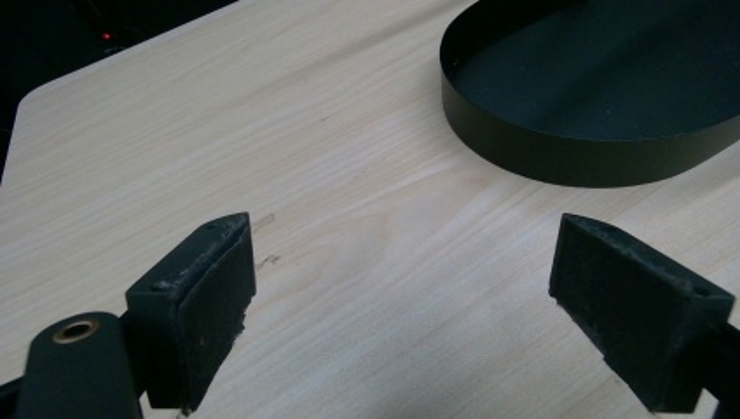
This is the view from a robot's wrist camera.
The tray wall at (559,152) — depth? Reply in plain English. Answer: The z-distance from the camera to the tray wall at (559,152) is 0.172m.
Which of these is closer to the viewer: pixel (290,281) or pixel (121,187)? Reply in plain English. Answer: From the camera's viewpoint, the closer of pixel (290,281) and pixel (121,187) is pixel (290,281).
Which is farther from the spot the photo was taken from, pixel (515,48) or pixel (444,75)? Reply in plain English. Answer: Seen from the camera, of pixel (515,48) and pixel (444,75) the further one is pixel (515,48).
